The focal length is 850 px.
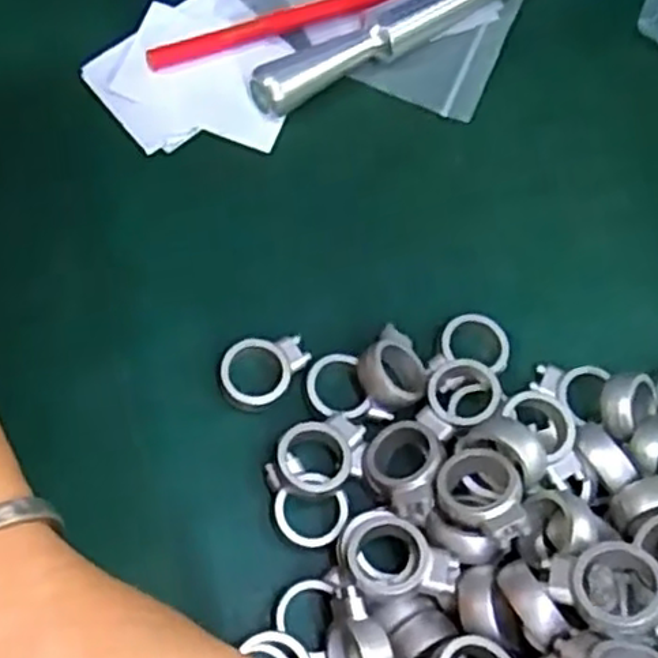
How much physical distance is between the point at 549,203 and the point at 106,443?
8.11 inches

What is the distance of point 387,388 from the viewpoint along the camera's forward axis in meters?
0.308

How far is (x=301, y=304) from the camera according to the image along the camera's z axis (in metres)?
0.326

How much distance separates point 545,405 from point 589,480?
0.028m

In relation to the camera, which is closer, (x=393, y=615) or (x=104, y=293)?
(x=393, y=615)

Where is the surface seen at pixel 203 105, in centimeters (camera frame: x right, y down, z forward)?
(-5.4, -9.6, 36.0)

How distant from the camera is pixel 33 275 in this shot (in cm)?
32.1

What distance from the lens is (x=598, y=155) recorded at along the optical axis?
376 mm

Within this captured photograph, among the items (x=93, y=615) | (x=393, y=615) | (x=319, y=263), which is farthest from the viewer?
(x=319, y=263)

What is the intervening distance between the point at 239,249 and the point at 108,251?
5.1cm

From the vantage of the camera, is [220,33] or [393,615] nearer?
[393,615]

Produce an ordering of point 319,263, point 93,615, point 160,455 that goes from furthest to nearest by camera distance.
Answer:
1. point 319,263
2. point 160,455
3. point 93,615

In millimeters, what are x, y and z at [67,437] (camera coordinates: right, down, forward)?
(-93, 39, 297)

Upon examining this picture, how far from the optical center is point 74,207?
1.116 ft

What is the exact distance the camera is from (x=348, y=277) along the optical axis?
0.336 metres

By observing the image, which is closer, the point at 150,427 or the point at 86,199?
the point at 150,427

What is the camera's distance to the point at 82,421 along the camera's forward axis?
300mm

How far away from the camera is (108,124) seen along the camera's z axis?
360 millimetres

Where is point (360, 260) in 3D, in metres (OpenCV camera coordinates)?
(0.012, -0.027, 0.341)

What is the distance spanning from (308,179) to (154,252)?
73 mm

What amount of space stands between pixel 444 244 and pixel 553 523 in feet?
0.401

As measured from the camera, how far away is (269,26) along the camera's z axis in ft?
1.235

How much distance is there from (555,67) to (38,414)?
0.269 metres
